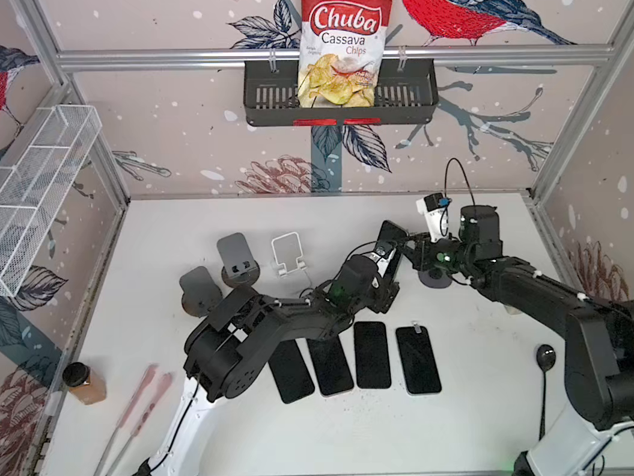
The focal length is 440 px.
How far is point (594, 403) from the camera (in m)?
0.490
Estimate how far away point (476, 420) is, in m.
0.850
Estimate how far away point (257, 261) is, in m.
1.086
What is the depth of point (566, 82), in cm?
101.4
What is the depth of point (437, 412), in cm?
86.5
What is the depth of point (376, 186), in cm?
125.9
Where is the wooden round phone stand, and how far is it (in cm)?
(240, 267), 101.1 cm
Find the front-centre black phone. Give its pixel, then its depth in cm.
(415, 348), 94.3 cm
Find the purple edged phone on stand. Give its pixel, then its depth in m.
(333, 374), 0.902 m
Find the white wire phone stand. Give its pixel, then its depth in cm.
(287, 250), 99.7 cm
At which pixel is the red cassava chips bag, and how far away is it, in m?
(338, 67), 0.879 m
